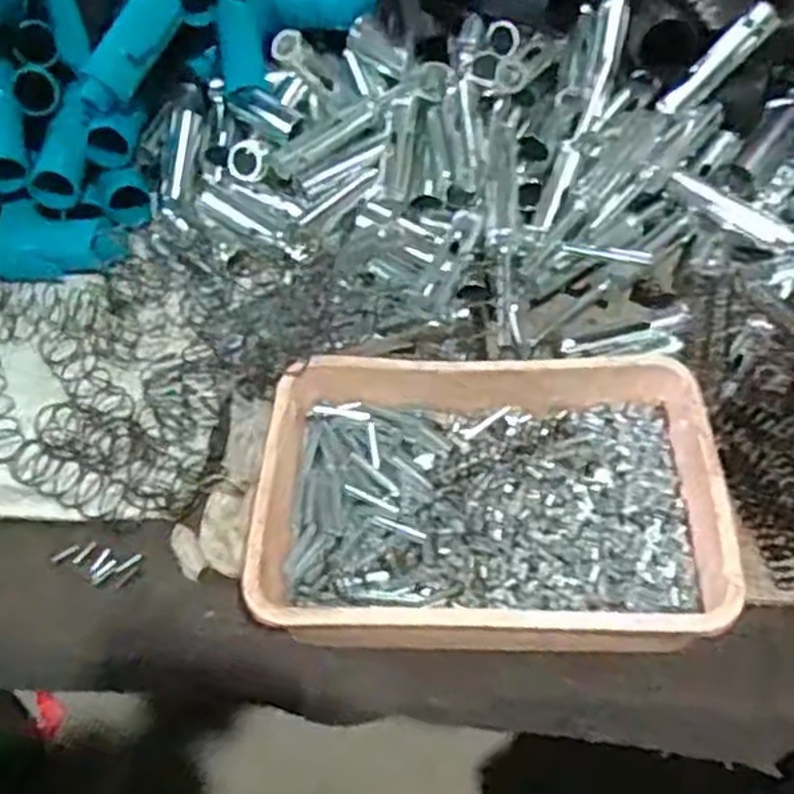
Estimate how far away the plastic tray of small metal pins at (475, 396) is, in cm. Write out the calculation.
Opposite edges: (247, 525), (737, 525)
Real size ≈ 22.3 cm
Apparent size = 737 − 247 = 490 px
Focal length ≈ 840 px
Distance from the camera = focal length × real size ÷ apparent size = 840 × 22.3 ÷ 490 = 38.2 cm
